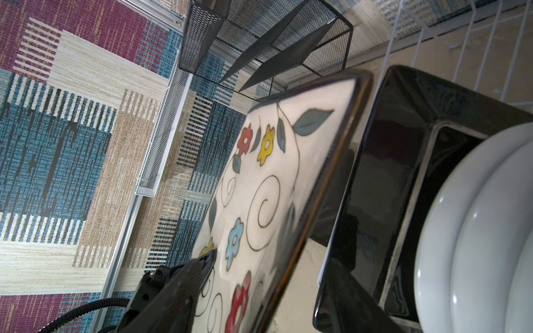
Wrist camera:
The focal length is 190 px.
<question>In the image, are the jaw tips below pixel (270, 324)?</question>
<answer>no</answer>
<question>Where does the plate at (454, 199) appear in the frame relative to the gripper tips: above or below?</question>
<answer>above</answer>
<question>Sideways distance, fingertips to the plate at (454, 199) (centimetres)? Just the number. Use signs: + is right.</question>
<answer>12.8</answer>
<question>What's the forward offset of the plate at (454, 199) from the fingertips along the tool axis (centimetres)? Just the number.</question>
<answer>3.8</answer>
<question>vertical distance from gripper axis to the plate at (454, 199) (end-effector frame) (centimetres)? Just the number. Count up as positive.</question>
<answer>1.3</answer>
